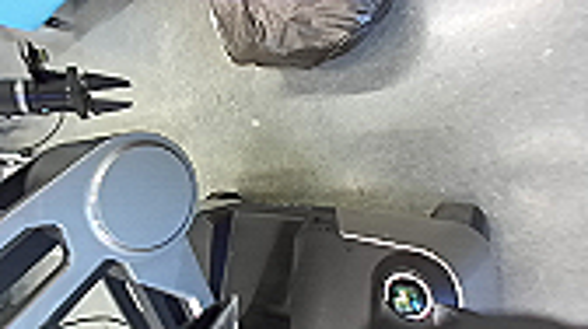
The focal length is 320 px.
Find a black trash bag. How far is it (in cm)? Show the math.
Pixel: (278, 33)
Opposite edges: (222, 33), (365, 33)
Size in pixels = 365 − 222 = 143 px
Actual size ≈ 28.0 cm
Distance from the camera = focal length × actual size / size in pixels = 320 × 28.0 / 143 = 62.7 cm
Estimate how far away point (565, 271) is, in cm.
49.4
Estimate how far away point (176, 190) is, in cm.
33.9
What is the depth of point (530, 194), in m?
0.52
